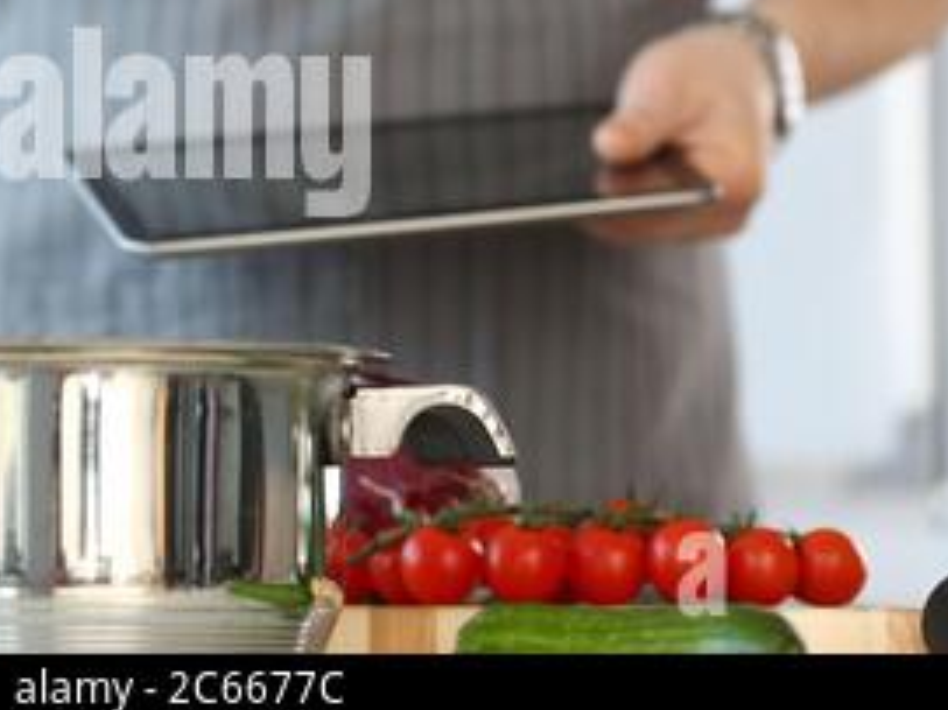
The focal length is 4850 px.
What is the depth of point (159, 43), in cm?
245.6
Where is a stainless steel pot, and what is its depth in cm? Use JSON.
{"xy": [61, 487], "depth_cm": 157.1}
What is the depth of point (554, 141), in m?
2.38
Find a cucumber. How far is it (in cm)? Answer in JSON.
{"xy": [624, 631], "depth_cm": 176.9}
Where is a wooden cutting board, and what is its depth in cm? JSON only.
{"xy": [806, 627], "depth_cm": 179.2}
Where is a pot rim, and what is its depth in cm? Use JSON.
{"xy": [61, 358], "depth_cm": 156.7}
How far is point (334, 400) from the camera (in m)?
1.63
